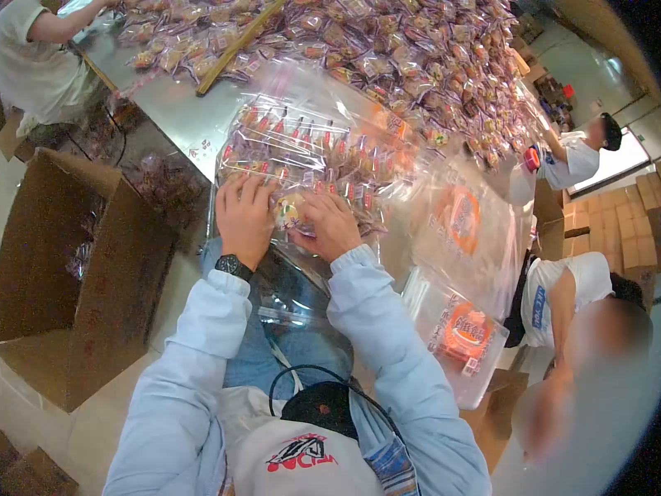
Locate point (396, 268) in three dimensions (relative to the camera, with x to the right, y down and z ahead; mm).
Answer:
(146, 45, 550)

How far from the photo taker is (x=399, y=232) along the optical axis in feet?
1.828

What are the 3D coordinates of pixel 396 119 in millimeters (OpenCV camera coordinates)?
(166, -306, 543)

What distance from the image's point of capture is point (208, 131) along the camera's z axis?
43.3 cm

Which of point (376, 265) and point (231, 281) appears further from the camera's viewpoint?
point (376, 265)

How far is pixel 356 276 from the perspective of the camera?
0.387 m

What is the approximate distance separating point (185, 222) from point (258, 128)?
28.62 inches

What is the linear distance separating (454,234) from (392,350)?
404 mm

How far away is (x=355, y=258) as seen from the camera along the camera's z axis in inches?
15.81

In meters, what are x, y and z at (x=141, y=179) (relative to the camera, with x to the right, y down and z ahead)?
(-0.787, -0.292, 0.822)

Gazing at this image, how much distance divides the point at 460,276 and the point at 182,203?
106.2 centimetres

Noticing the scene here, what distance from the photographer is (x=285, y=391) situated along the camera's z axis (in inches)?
16.78

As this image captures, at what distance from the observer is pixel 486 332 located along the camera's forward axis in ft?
1.882

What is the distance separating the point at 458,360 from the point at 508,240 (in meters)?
0.455

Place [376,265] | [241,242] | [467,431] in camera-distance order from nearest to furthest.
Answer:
[467,431] < [241,242] < [376,265]

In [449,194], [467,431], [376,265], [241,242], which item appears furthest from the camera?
[449,194]

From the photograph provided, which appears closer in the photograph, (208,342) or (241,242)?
(208,342)

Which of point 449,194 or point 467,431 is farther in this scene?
point 449,194

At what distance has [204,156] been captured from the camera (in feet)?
1.386

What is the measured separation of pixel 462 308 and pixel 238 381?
0.518 metres

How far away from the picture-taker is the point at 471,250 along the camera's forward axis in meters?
0.641

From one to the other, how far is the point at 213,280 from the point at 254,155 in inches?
8.78

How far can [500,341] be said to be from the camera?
0.581 metres
